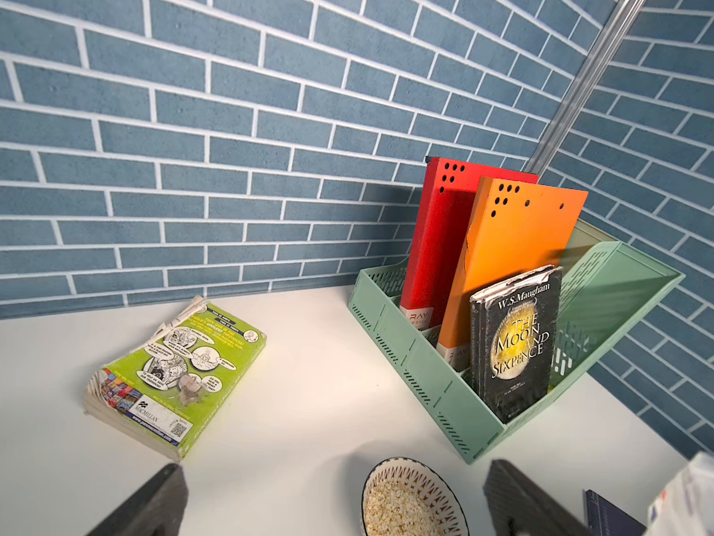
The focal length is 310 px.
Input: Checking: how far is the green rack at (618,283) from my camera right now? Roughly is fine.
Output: About 48cm.
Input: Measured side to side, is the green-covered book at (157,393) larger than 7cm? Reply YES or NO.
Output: YES.
